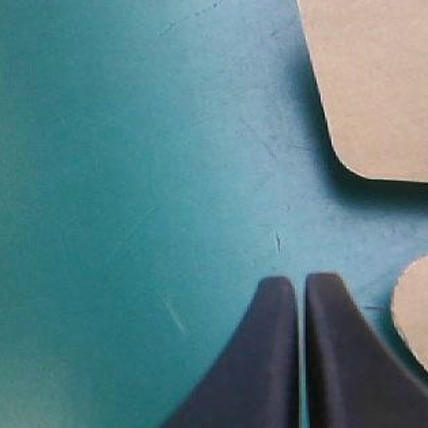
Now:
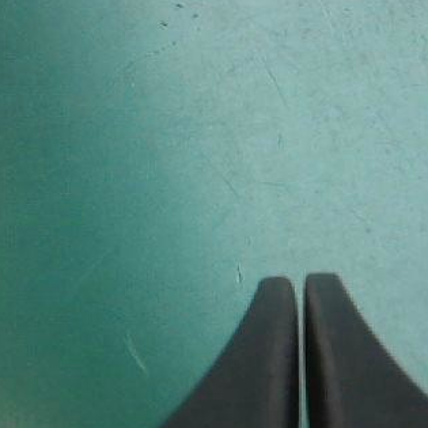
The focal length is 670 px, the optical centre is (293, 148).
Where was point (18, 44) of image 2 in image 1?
[59, 3]
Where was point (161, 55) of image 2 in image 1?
[201, 17]
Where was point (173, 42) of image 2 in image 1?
[214, 4]
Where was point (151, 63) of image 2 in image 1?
[192, 25]
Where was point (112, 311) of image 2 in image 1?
[151, 272]
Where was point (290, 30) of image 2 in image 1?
out of view
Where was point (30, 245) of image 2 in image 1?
[72, 205]
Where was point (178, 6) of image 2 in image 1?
out of view
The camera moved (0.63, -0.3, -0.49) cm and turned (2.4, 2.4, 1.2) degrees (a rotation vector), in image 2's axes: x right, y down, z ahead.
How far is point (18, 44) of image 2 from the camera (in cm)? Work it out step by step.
In image 1: (59, 3)
Lens distortion: small
Without the rotation = (59, 3) rotated by (-2.4, -2.4, -1.2) degrees = (26, 35)
Disparity in y = 35 − 44 = -9 px, too small to triangulate
Depth ≈ 34.2 cm
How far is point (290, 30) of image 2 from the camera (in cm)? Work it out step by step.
In image 1: out of view, so can't triangulate
Depth ≈ 34.9 cm
